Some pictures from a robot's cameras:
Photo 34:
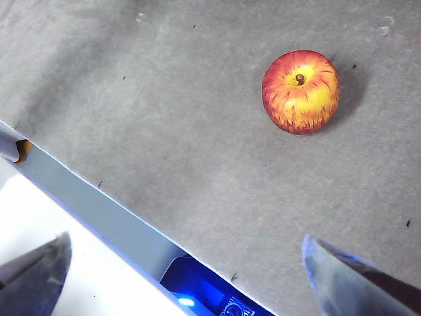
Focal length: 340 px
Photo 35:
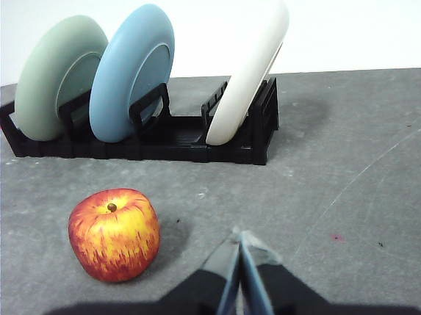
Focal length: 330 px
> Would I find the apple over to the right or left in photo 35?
Left
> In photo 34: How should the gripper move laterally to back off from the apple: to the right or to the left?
Left
